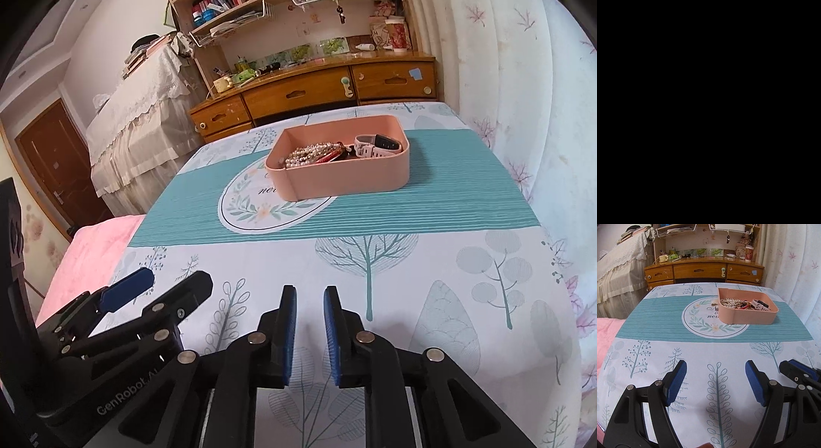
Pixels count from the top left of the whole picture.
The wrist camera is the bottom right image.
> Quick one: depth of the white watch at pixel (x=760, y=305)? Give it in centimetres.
27.9 cm
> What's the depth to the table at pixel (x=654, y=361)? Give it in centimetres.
20.1 cm
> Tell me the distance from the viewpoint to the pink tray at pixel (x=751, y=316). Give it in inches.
10.0 in
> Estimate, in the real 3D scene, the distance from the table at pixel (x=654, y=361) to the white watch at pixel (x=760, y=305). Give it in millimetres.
319 mm
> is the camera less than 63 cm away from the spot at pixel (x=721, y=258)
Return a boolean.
False
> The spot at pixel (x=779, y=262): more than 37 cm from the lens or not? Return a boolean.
True
